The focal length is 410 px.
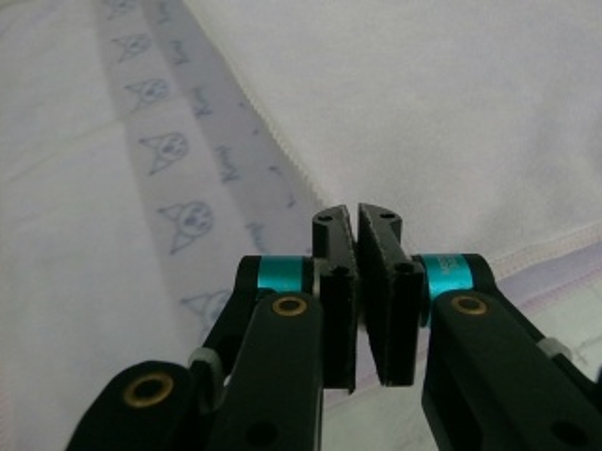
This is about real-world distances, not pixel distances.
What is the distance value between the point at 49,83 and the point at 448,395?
0.993 ft

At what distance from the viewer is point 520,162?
0.201m

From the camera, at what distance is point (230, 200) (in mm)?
207

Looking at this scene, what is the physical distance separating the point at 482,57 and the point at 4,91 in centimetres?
30.5

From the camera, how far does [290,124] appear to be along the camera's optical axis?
228 millimetres

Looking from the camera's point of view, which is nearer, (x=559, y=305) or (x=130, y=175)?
(x=559, y=305)

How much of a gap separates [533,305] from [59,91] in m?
0.296

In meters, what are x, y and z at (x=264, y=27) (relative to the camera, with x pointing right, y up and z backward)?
(-0.025, 0.135, -0.277)

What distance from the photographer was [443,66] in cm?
24.1

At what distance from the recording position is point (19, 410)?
0.539 ft

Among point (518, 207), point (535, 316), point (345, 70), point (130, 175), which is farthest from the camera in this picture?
point (345, 70)

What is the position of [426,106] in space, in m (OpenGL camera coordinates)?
(0.070, 0.067, -0.226)

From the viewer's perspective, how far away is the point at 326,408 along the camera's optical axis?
15.3cm

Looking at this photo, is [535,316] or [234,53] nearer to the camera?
[535,316]

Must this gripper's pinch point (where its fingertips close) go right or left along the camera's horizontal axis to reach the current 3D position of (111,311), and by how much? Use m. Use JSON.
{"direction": "left", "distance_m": 0.095}

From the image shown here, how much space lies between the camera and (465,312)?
6.8 cm

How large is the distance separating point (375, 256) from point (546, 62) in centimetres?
21.6

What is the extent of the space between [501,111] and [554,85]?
0.125 feet

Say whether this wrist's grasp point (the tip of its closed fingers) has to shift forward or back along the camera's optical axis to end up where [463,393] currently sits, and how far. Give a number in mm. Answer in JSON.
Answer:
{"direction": "back", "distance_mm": 53}

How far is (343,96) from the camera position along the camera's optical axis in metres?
0.236

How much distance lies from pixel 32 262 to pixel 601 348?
25.2cm

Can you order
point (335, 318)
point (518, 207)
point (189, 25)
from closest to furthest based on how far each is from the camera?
point (335, 318)
point (518, 207)
point (189, 25)

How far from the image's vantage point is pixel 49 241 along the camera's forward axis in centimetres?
20.6

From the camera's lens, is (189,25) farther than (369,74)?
Yes

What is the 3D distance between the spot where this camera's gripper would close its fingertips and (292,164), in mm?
110

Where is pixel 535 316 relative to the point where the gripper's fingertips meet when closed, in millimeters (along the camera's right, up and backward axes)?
(83, -30, -50)

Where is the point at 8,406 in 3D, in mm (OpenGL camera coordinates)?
(-116, -72, -164)
